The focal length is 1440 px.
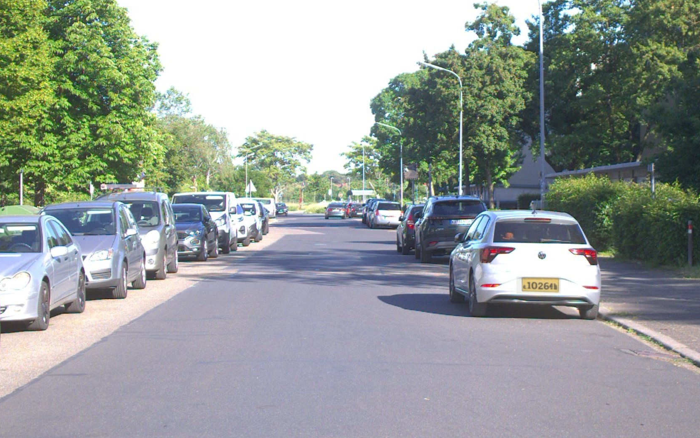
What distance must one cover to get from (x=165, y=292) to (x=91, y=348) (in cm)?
896

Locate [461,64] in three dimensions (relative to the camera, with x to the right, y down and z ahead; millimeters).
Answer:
(6128, -8433, 78907)

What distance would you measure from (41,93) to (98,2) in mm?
7359

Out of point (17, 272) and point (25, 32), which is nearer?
point (17, 272)

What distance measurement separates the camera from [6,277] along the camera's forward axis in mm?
17084

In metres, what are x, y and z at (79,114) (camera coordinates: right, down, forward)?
(-9.23, -3.55, 49.02)

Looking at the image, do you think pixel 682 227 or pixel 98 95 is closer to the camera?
pixel 682 227

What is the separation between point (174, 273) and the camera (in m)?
28.9

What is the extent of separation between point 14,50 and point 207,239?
7884mm

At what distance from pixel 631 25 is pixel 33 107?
44.3m

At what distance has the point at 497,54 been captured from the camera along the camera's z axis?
7869 cm

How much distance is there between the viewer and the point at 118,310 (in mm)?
20509

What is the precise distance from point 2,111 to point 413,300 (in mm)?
20952

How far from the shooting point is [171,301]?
21934mm

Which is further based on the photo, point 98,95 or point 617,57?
point 617,57

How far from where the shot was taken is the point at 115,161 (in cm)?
4856

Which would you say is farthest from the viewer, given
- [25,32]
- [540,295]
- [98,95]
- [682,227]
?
[98,95]

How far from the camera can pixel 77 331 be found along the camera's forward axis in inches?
685

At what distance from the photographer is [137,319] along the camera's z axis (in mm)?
18609

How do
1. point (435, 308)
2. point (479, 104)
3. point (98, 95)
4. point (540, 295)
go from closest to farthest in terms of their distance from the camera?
point (540, 295)
point (435, 308)
point (98, 95)
point (479, 104)

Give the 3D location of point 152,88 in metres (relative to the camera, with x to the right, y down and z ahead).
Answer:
(-6.74, -4.42, 49.05)

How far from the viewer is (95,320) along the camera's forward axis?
18.9m

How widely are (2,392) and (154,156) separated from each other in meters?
37.5
